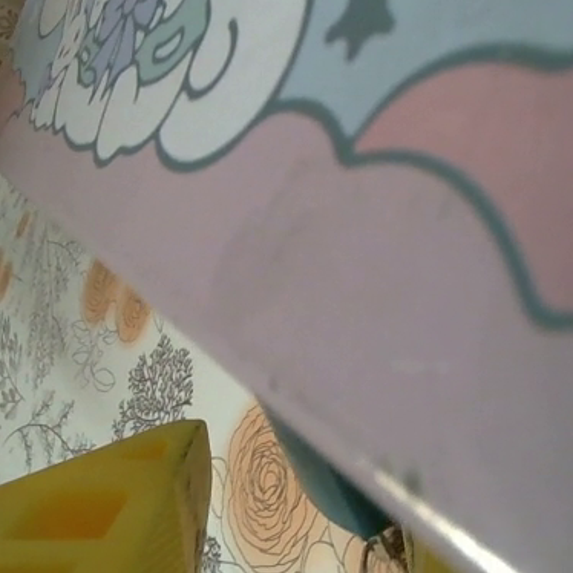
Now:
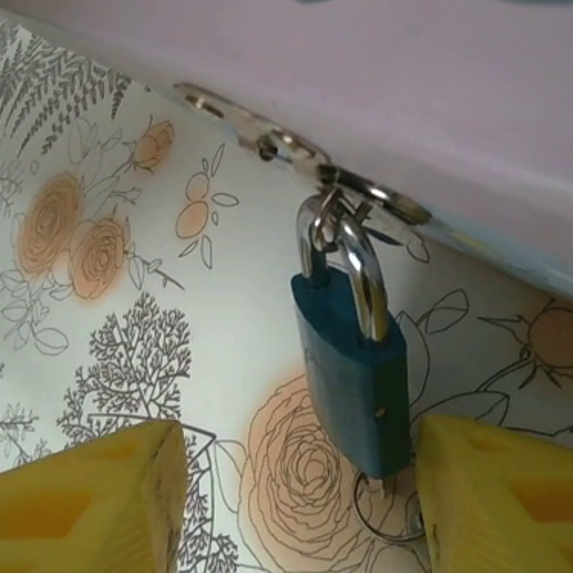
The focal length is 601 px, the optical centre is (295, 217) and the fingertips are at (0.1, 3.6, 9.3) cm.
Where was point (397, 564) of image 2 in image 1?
[321, 557]
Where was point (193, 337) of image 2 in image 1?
[194, 372]
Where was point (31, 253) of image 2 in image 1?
[91, 305]
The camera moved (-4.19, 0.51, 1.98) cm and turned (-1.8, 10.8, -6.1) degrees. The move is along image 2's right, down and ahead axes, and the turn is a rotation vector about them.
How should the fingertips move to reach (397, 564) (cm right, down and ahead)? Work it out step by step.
Match in image 1: (321, 557)
Lens distortion: small
With the camera's turn undone = (321, 557) rotated by (1.8, -10.8, 6.1) degrees = (172, 532)
Parallax in x = 172 - 397 = -225 px
Pixels from centre = 172 - 295 = -123 px
Depth = (focal length * move right - pixels from centre * move ahead) / parallax = (601 * (-4.19) - (-123) * 1.98) / (-225) = (-2518.19 - (-243.54)) / (-225) = -2274.65 / (-225) = 10.1 cm
Right of the camera = (x - centre x) * depth / focal length = (397 - 295) * 10.1 / 601 = 1.7 cm
Down from the camera = (y - centre y) * depth / focal length = (564 - 217) * 10.1 / 601 = 5.8 cm
Offset = (right, down, depth) - fingertips = (1.7, 5.8, 10.1) - (0.1, 3.6, 9.3) = (1.6, 2.2, 0.8) cm
Between the fingers? no
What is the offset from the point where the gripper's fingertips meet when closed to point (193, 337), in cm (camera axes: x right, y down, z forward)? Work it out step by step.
Match in image 1: (194, 372)
Lens distortion: small
With the camera's turn undone = (194, 372) rotated by (1.8, -10.8, 6.1) degrees = (58, 341)
Parallax in x = 58 - 193 = -135 px
Pixels from centre = 58 - 295 = -237 px
Depth = (focal length * move right - pixels from centre * move ahead) / parallax = (601 * (-4.19) - (-237) * 1.98) / (-135) = (-2518.19 - (-469.26)) / (-135) = -2048.93 / (-135) = 15.2 cm
Right of the camera = (x - centre x) * depth / focal length = (193 - 295) * 15.2 / 601 = -2.6 cm
Down from the camera = (y - centre y) * depth / focal length = (337 - 217) * 15.2 / 601 = 3.0 cm
Offset = (right, down, depth) - fingertips = (-2.6, 3.0, 15.2) - (0.1, 3.6, 9.3) = (-2.7, -0.6, 5.9) cm
Between the fingers? no
